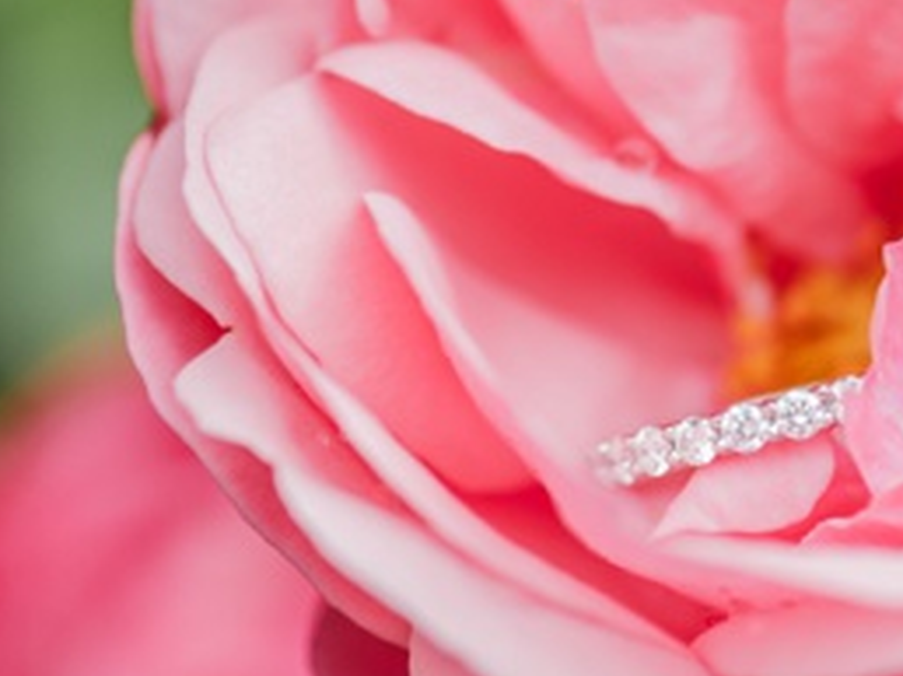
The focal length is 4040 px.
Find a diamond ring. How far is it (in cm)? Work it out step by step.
Location: (726, 432)
Endpoints: (596, 471), (859, 390)
Span in pixels = √((859 − 596)² + (471 − 390)²) = 275 px
True span ≈ 1.7 cm
Depth = focal length × true span ÷ span in pixels = 4040 × 1.7 ÷ 275 = 25.0 cm
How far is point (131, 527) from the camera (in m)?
0.340
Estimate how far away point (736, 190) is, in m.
0.273
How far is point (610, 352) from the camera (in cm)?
27.5
